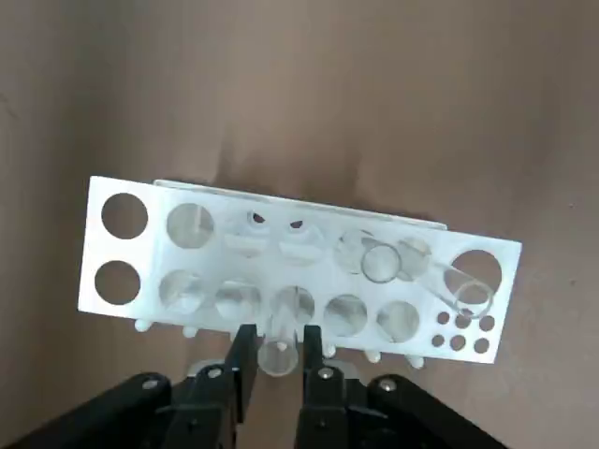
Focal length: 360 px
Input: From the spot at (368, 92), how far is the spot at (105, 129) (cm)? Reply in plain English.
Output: About 19.0 cm.
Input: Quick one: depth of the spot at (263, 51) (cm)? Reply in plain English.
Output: Roughly 25.6 cm.
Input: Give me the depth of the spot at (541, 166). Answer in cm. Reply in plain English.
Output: Roughly 27.6 cm.
